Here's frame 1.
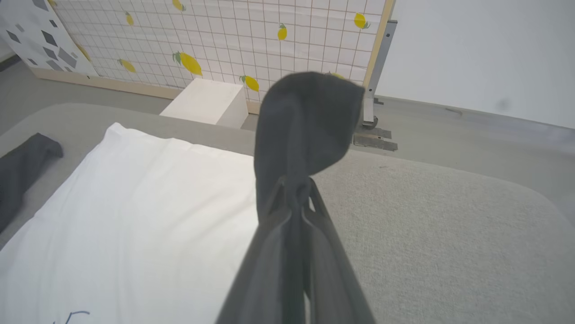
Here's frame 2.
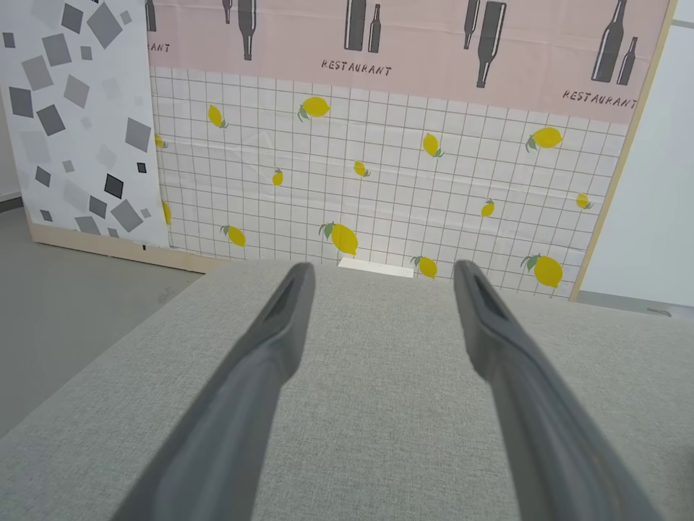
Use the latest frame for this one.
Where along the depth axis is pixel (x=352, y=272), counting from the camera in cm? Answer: 53.5 cm
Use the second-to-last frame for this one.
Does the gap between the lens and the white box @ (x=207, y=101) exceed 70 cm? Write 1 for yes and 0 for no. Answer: 1
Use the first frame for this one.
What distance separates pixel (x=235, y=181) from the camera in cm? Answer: 33.4 cm
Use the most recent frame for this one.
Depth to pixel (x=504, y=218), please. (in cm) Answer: 94.3 cm
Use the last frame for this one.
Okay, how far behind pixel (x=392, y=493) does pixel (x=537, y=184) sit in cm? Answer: 65.0 cm
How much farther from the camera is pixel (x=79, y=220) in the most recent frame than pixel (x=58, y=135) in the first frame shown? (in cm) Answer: 82.8 cm
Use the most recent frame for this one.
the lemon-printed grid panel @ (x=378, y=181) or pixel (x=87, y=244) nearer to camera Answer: the lemon-printed grid panel @ (x=378, y=181)
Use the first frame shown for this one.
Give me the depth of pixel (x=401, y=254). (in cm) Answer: 26.9 cm
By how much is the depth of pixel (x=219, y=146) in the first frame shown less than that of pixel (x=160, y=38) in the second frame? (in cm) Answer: 53.4 cm
